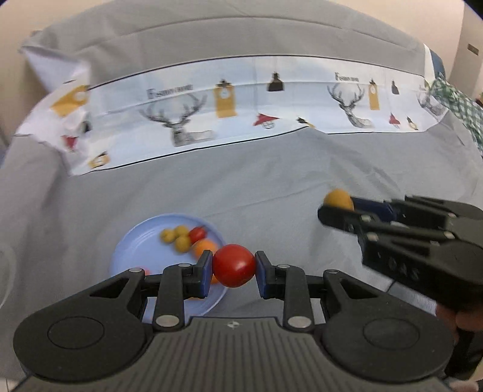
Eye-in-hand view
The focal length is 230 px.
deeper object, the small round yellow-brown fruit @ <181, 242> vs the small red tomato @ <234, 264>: The small round yellow-brown fruit
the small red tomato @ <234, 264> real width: 3 cm
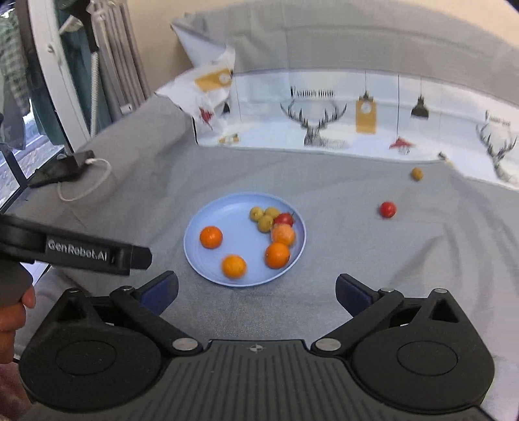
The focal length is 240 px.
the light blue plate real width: 19 cm
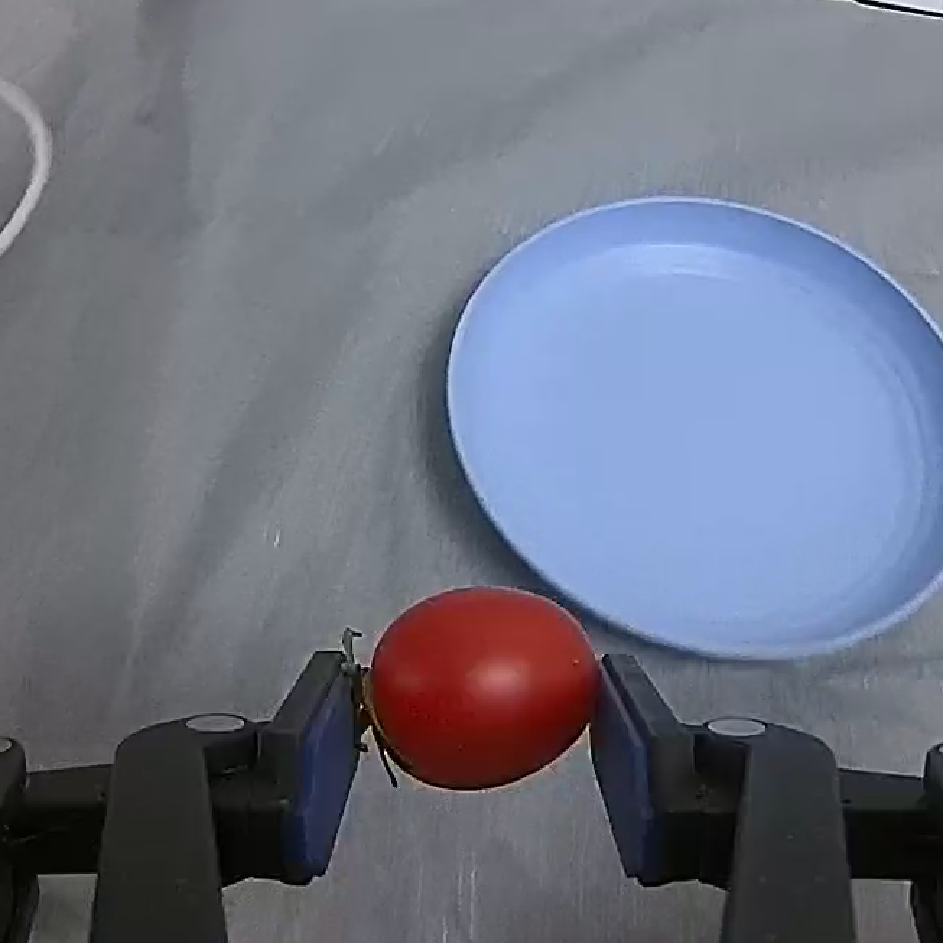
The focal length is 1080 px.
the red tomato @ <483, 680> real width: 3 cm
